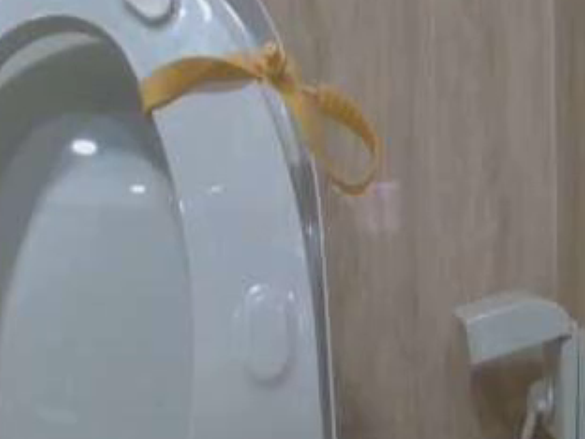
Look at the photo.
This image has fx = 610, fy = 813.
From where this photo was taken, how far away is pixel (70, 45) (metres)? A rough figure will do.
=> Roughly 0.47 metres from the viewpoint.
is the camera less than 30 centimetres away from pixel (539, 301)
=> No
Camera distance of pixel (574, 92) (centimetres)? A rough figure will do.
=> About 65 centimetres.
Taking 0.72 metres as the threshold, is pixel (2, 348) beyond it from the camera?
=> No
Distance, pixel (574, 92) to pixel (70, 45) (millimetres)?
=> Around 502 millimetres, point to point.
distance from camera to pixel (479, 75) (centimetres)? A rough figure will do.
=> It's roughly 70 centimetres from the lens.
